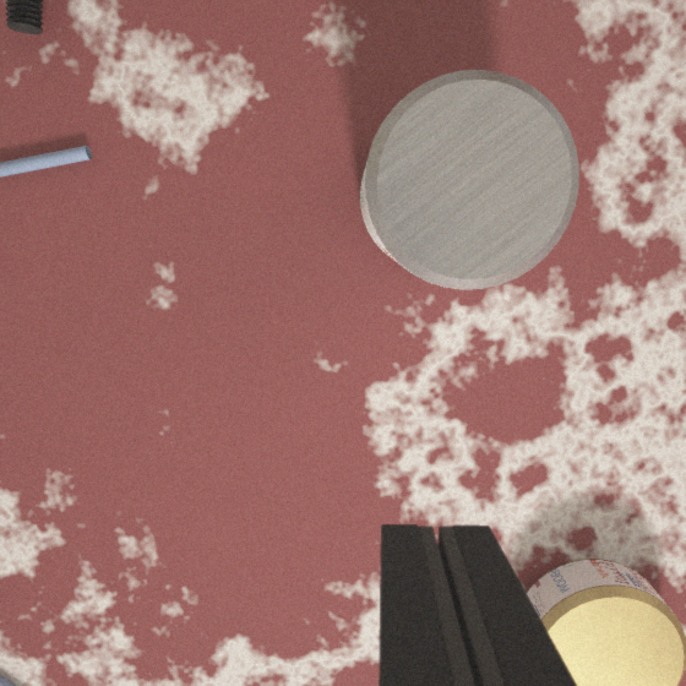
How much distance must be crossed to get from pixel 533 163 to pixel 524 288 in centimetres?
12.6

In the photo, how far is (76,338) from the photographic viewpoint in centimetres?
33.5

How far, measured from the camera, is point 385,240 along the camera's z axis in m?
0.218

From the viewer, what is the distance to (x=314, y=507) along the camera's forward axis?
0.352 meters

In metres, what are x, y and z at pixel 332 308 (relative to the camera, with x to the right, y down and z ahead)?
(-0.006, -0.019, 0.331)

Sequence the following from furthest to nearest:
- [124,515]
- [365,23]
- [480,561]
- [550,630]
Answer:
[124,515]
[550,630]
[365,23]
[480,561]

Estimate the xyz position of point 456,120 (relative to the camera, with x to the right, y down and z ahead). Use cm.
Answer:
(3.8, -7.4, 20.8)

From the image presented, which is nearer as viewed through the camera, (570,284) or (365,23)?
(365,23)

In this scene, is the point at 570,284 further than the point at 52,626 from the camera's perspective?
No

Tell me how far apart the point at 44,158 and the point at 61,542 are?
0.212 metres

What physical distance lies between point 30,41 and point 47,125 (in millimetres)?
40

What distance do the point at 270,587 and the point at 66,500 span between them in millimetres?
126

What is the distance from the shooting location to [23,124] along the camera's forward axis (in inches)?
12.42

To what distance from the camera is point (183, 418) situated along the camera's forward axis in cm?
34.3

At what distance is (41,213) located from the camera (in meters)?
0.324

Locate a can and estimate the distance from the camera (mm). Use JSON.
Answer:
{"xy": [471, 180], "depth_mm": 212}

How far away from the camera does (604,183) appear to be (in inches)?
12.51

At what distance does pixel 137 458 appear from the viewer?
13.69 inches
